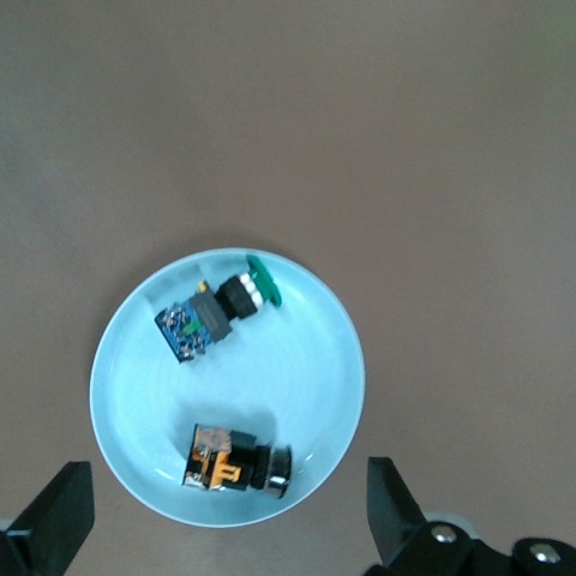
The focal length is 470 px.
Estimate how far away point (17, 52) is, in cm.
29.2
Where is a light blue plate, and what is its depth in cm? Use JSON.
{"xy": [283, 381], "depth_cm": 33.5}
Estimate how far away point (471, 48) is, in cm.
37.4
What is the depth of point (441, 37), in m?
0.37
